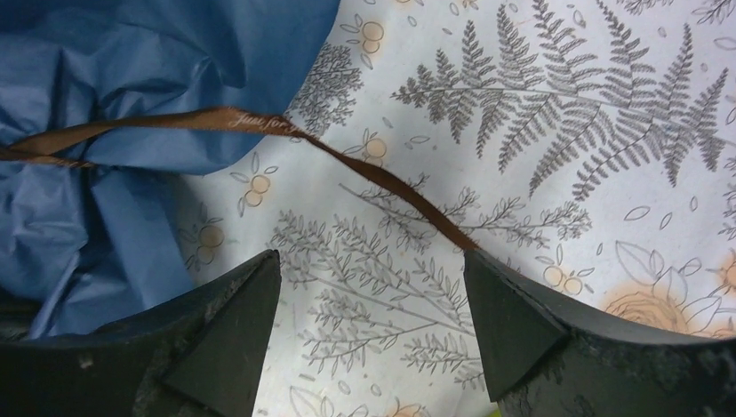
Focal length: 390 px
> In this picture, how far from the camera is the point at 621,232?
Depth: 17.9 centimeters.
> How far from the camera would you say the point at 425,201 is?
Roughly 18.7 centimeters from the viewpoint.
> hey which is further back, the point at 396,383 or the point at 18,68
The point at 396,383 is more distant.
> Let me check the distance from the point at 340,313 to the point at 396,383.
Looks like 4.3 centimeters.
> Can you tell how far the point at 504,32 is from the camera?
18.9 centimeters, roughly.
> how far apart the point at 621,232 and the point at 18,68
25.9 centimeters
